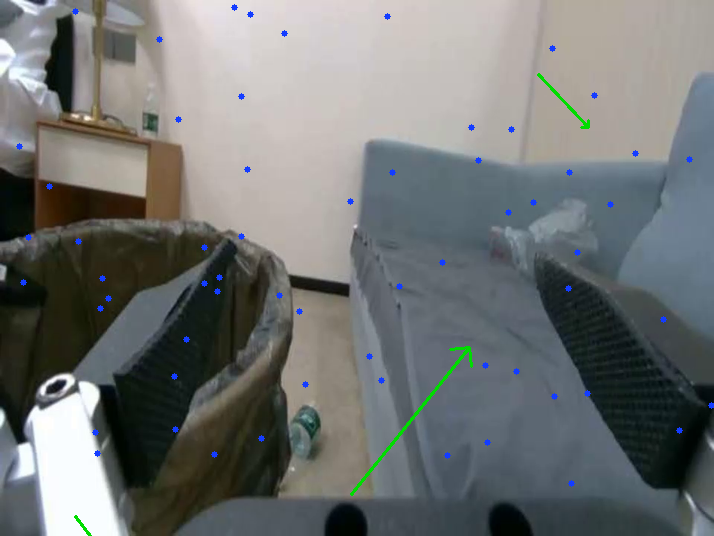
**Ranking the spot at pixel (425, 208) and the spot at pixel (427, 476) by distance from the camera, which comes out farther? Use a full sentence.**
Given the spot at pixel (425, 208) and the spot at pixel (427, 476), the farther one from the lens is the spot at pixel (425, 208).

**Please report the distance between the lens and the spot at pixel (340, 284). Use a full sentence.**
The estimated depth of the spot at pixel (340, 284) from the camera is 170 centimetres.

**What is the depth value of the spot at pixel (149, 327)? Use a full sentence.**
The spot at pixel (149, 327) lies at roughly 9 centimetres from the camera.

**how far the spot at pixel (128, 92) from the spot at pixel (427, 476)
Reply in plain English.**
Straight-line distance, the spot at pixel (128, 92) to the spot at pixel (427, 476): 166 centimetres.

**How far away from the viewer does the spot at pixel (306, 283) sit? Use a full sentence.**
In this image, the depth of the spot at pixel (306, 283) is roughly 168 centimetres.

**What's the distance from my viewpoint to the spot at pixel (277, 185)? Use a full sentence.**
Along the camera's viewing axis, the spot at pixel (277, 185) is 158 centimetres out.

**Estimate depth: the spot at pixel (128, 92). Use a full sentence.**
The z-distance from the camera to the spot at pixel (128, 92) is 145 centimetres.

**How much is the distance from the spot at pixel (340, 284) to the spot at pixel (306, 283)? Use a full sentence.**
In the real scene, the spot at pixel (340, 284) and the spot at pixel (306, 283) are separated by 16 centimetres, point to point.

